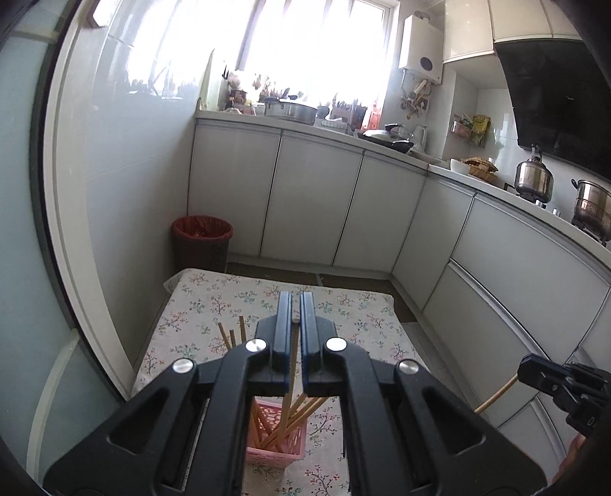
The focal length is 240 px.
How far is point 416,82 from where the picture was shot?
4.248 ft

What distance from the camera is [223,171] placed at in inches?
39.83

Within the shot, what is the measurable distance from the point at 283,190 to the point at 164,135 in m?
0.594

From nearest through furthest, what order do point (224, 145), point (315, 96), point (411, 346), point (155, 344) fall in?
point (155, 344) → point (411, 346) → point (224, 145) → point (315, 96)

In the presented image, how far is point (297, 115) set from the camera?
0.987 m

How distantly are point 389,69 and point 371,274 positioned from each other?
1489 mm

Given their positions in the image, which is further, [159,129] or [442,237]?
[442,237]

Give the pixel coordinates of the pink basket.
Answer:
(275, 438)

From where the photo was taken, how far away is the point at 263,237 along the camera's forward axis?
1.171m

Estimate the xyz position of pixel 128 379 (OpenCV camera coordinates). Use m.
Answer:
(-0.334, 0.278, 0.319)

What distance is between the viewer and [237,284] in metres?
0.596

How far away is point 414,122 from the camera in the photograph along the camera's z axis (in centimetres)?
146.8

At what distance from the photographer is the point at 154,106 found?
1.638ft

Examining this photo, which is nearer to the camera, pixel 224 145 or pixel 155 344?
pixel 155 344

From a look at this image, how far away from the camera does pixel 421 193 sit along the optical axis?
1154mm

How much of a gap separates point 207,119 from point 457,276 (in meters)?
1.298

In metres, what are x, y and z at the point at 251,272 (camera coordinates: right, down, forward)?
(-0.223, 0.169, 1.201)

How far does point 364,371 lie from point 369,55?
78.22 inches
